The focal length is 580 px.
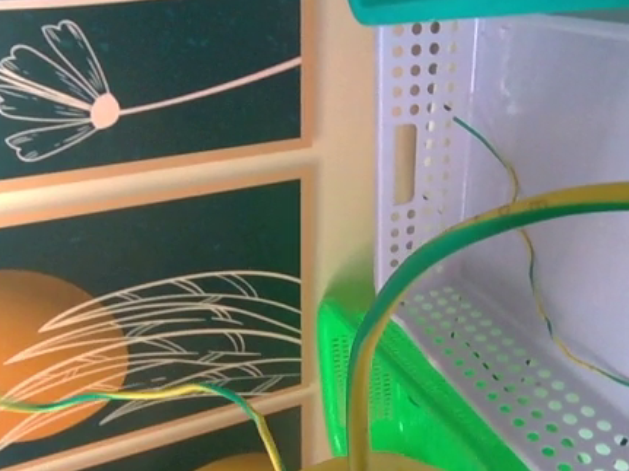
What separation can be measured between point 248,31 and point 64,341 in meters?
0.35

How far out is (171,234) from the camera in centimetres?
55.8

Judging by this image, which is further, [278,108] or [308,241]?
[308,241]

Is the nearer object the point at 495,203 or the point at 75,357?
the point at 495,203

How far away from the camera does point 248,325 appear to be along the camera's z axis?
66.0 centimetres

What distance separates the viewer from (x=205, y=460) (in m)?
0.77

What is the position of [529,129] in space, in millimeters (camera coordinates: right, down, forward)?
(153, -75, 405)

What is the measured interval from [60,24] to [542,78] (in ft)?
1.11

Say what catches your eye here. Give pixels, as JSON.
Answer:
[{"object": "striped cable", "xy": [381, 304]}]

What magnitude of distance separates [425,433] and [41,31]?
55.0 cm

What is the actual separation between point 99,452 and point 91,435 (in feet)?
0.12

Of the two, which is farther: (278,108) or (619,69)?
(278,108)

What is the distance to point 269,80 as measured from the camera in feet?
1.67

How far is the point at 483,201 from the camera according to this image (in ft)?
1.55

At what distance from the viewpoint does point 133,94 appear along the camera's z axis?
0.48 meters

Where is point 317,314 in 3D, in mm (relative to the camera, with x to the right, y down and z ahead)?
(4, 95, 687)

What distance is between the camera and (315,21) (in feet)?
1.62

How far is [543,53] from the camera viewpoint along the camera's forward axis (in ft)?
1.24
